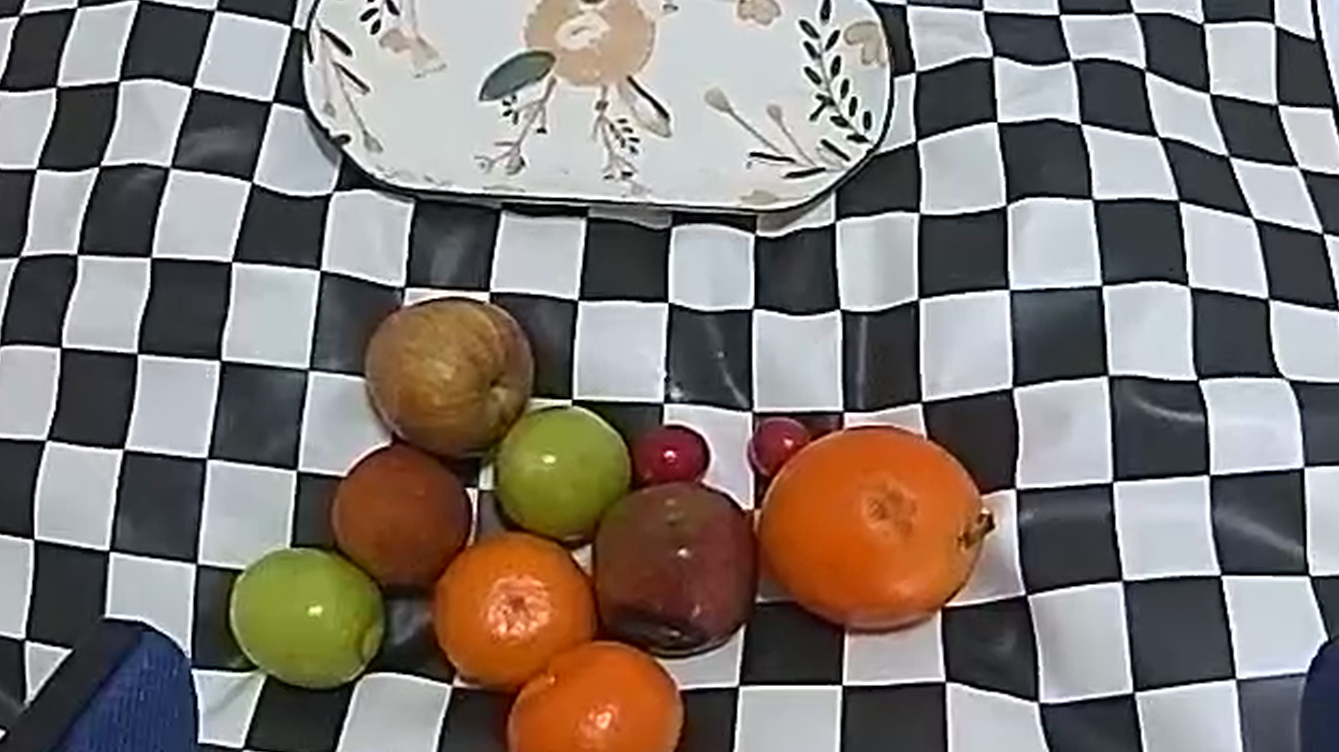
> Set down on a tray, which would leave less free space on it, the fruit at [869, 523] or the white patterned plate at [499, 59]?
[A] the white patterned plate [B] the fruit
A
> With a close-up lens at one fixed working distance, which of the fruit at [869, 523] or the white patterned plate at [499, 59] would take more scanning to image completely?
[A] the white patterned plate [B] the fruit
A
